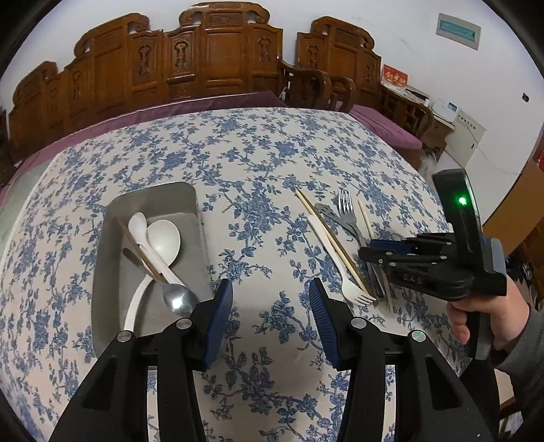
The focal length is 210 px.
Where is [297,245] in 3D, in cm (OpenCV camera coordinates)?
(3.3, 1.8, 26.6)

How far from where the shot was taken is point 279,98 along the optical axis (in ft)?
3.249

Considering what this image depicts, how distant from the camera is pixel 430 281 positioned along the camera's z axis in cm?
13.3

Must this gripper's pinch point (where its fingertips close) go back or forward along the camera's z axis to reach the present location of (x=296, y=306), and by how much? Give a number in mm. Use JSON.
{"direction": "forward", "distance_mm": 84}

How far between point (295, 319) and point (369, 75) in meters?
1.696

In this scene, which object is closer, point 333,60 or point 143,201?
point 143,201

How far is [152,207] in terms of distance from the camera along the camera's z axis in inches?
9.89

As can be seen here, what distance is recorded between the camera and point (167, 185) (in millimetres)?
237

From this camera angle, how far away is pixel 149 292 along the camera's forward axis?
198mm

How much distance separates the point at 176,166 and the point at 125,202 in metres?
0.150

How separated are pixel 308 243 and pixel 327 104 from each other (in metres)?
0.687

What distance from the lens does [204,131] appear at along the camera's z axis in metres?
0.446

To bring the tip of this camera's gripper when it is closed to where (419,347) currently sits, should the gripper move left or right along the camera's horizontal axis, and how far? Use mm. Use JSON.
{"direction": "right", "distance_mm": 56}

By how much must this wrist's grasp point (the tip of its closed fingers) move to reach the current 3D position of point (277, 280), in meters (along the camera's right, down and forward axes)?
(0.007, 0.021, 0.102)

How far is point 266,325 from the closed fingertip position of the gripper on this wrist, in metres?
0.092

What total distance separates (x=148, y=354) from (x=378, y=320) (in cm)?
23.6

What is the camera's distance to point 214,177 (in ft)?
1.094

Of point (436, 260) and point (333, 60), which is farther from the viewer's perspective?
point (333, 60)

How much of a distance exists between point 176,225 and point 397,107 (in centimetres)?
155.1

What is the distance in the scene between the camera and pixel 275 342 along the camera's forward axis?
18.9cm

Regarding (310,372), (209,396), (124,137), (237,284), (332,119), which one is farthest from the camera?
(332,119)

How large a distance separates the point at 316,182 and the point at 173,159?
27.6cm

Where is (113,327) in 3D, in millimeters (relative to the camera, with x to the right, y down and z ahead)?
(-162, 99, 152)

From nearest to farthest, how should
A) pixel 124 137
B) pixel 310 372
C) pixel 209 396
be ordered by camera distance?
pixel 209 396
pixel 310 372
pixel 124 137

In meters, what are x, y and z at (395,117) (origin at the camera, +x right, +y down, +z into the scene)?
(0.868, -0.800, 1.120)

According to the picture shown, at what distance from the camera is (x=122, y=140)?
1.345 feet

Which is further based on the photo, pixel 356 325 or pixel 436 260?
pixel 436 260
